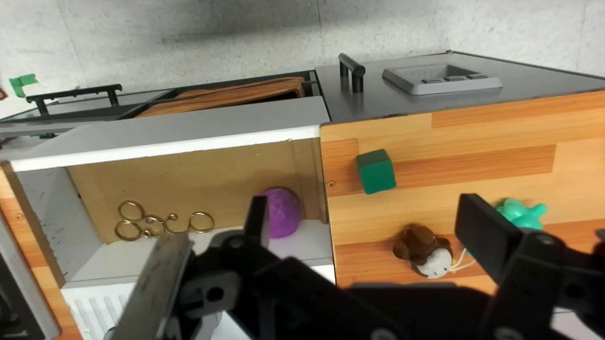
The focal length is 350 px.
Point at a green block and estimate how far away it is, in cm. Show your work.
Pixel: (375, 164)
Endpoints: (371, 151), (381, 190)
Size in pixels = √((381 - 371)² + (190 - 151)²) = 40 px
Real size ≈ 4.0 cm
Depth = focal length × real size / size in pixels = 350 × 4.0 / 40 = 35.0 cm
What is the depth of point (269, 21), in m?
0.85
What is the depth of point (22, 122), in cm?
63.7
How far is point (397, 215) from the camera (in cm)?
36.8
